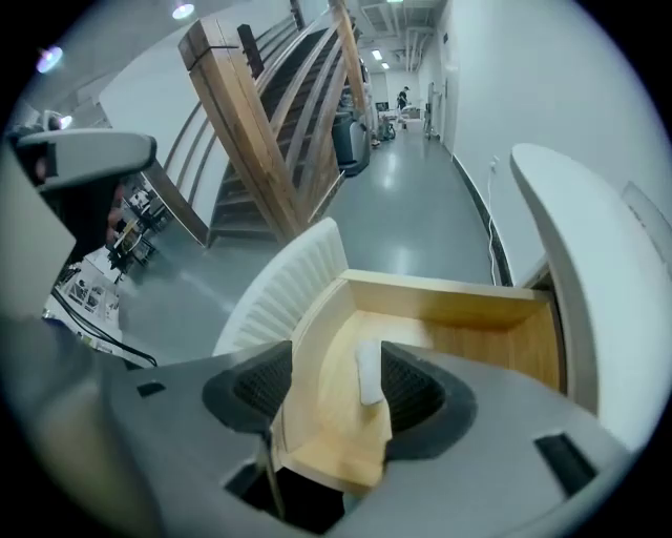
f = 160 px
| the pulled-out desk drawer near (x=446, y=296)/the spot at pixel (x=269, y=329) farther from lens | pulled-out desk drawer near (x=446, y=296) |
| distance from camera to the spot at pixel (x=238, y=219) (centimetres) | 141.7 |
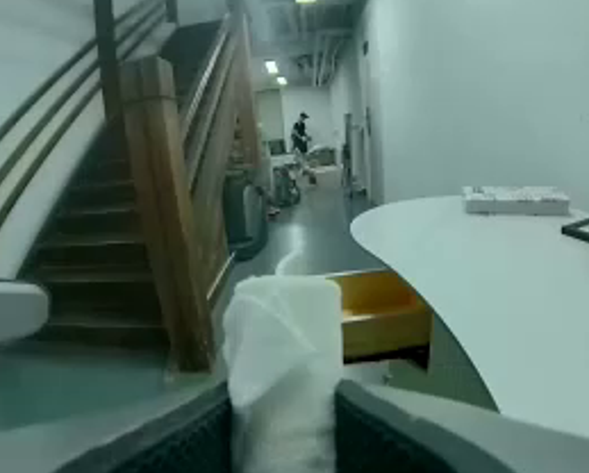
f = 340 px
| the spot at pixel (x=196, y=139)/the small white roll near (x=289, y=369) farther from lens | spot at pixel (x=196, y=139) |
| distance from camera to the spot at pixel (x=14, y=133) (centimetres) | 190.8 |
